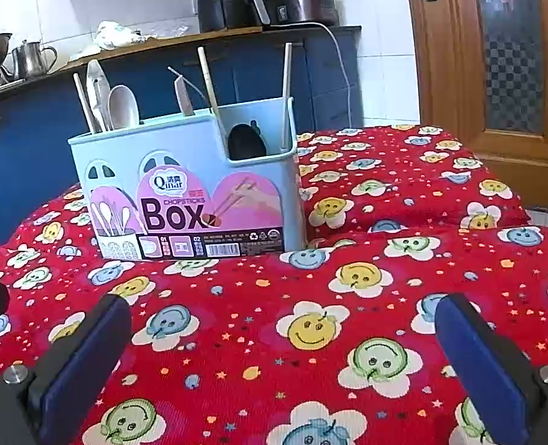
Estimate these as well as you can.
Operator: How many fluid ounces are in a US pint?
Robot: 16 fluid ounces
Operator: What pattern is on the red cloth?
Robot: It has flowers with smiling faces, along with small colourful dots and stars.
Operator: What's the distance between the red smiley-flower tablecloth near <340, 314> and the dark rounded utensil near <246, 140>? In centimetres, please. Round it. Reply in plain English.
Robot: Best guess: 16 centimetres.
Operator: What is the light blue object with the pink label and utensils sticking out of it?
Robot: It is a plastic chopsticks box used as a utensil holder.
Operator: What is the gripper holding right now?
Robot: Nothing, it's open and empty.
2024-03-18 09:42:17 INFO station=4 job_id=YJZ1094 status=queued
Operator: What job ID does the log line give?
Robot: The job ID is YJZ1094.
